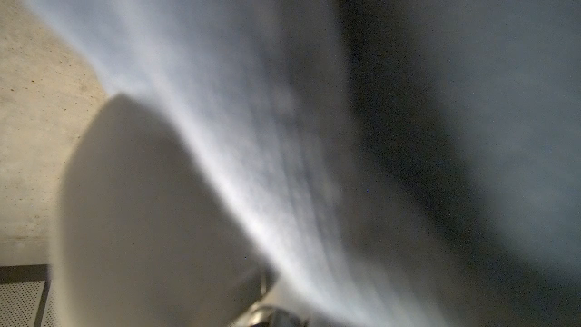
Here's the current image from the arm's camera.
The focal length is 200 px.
1. Can you tell how far the spot at pixel (100, 94) is from the camera?
About 74.8 cm.
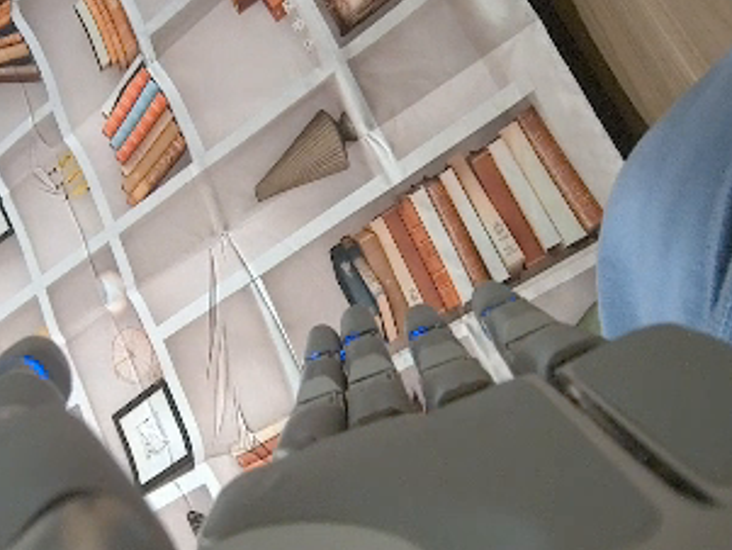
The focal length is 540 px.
2. Can you tell how far the spot at pixel (631, 261) is from the camera?
About 25.5 cm.
